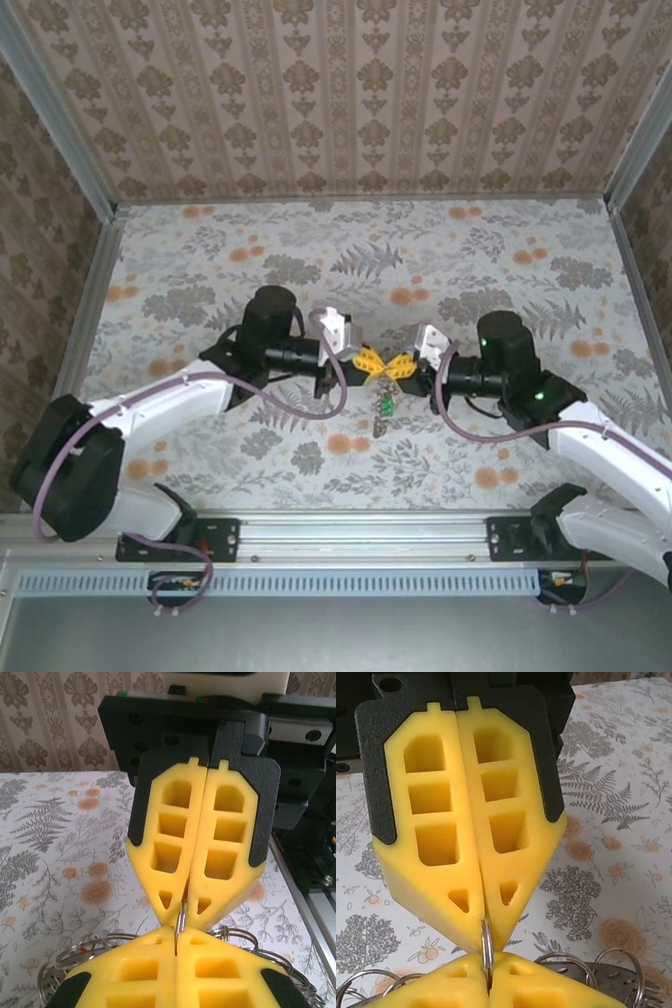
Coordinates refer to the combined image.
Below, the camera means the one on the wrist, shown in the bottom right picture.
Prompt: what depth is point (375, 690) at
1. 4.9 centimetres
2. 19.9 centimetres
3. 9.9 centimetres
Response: 3.

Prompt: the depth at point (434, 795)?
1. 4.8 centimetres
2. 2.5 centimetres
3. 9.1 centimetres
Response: 3.

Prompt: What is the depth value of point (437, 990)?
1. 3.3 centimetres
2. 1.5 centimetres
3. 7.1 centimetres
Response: 3.

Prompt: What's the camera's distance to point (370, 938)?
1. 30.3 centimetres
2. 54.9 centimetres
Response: 1.

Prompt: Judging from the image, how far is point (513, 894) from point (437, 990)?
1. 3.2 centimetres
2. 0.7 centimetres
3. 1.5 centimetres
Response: 1.

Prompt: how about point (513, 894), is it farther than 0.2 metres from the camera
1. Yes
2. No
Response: 2.

